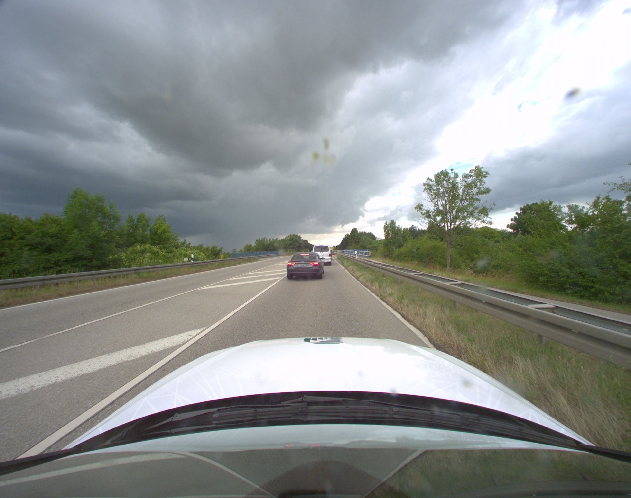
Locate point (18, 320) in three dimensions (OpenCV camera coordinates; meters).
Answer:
(-6.93, 1.65, 5.43)

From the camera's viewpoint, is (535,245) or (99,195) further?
(99,195)

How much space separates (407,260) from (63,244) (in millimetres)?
24719

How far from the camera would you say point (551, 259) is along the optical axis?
7.20 m

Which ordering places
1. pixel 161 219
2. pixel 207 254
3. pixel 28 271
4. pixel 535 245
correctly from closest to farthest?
pixel 535 245, pixel 28 271, pixel 161 219, pixel 207 254

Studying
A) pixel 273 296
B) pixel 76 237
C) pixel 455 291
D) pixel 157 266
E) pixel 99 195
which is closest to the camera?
pixel 455 291

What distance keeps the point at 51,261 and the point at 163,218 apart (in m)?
12.9

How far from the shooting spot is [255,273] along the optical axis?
51.5 feet

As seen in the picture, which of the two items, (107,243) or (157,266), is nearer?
(107,243)

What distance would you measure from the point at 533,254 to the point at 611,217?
85.6 inches

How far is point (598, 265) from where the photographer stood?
652 cm

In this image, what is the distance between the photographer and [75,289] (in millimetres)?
9037

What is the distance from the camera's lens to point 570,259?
6.95 meters

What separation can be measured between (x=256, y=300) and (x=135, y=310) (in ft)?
9.94

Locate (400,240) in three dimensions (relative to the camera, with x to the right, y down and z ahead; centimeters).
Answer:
(933, -78, 2729)

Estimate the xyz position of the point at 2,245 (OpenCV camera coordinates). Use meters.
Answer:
(-14.64, -0.10, 10.90)

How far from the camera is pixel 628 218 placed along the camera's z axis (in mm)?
6058

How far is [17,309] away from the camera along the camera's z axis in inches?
252

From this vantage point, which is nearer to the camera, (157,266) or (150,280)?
(150,280)

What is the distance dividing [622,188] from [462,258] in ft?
28.0

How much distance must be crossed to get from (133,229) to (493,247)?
27.9 meters

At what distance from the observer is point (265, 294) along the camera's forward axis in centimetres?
808

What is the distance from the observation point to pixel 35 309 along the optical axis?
256 inches
